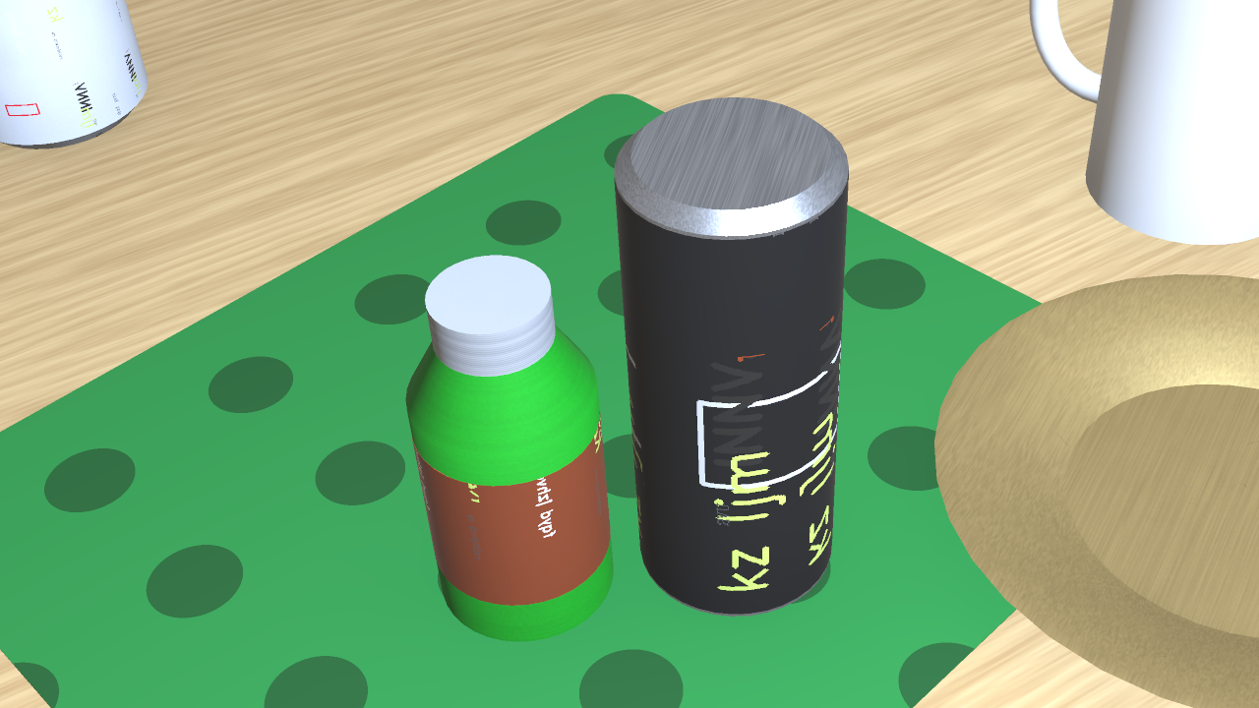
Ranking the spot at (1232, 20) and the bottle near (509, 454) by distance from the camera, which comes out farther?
spot at (1232, 20)
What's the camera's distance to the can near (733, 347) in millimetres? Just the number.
366
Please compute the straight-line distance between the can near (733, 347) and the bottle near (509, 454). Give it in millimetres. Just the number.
61
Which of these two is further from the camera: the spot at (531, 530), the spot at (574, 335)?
spot at (574, 335)
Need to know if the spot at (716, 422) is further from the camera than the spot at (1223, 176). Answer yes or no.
No.
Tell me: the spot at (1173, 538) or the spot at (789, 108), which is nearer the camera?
spot at (789, 108)
